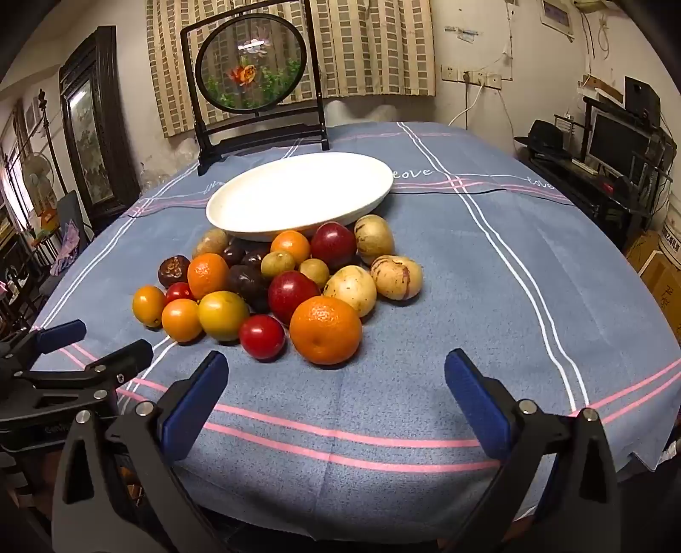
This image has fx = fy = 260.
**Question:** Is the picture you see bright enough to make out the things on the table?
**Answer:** Yes, the table is well lit and the things on it are easy to make out.

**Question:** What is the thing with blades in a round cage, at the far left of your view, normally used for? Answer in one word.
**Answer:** Cooling

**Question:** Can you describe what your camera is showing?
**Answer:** A pile of assorted fruit sits in front of a white oval dish on a table with a blue cloth, with a decorative round screen behind it and gripper jaws in the foreground.

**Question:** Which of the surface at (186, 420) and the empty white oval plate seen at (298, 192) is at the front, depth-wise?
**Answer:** The surface at (186, 420)

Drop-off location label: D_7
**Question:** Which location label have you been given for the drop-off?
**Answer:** D_7

